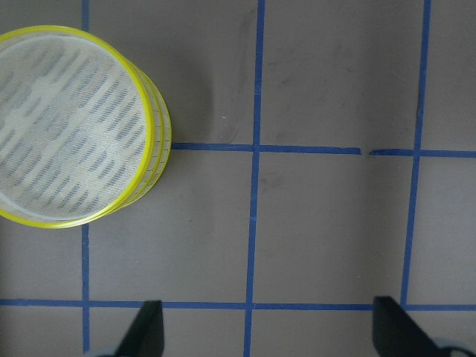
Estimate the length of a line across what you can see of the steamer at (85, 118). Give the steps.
True size ~ 20.1 cm
Edge pixels: (85, 32), (85, 223)
Size in pixels = 223 - 32 = 191 px
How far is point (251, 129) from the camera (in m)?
0.492
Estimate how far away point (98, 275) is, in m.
0.508
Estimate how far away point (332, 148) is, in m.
0.498
